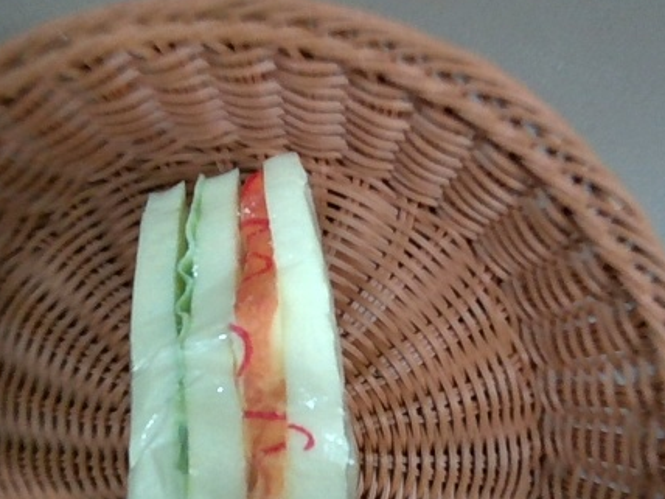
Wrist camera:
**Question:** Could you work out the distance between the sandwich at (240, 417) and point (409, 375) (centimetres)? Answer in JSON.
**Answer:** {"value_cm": 11.2}

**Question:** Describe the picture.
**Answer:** A plastic-wrapped sandwich with white bread and green and orange-red fillings sits in a round brown woven basket on a grey surface.

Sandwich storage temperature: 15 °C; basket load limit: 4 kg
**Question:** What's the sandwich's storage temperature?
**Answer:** The sandwich's storage temperature is 15 °C.

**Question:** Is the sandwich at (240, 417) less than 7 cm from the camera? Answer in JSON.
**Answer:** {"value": false}

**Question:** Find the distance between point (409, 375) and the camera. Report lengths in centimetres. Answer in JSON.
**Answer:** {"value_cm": 22.4}

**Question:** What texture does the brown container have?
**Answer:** Woven, like wicker

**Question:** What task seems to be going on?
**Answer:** Picking or placing a sandwich

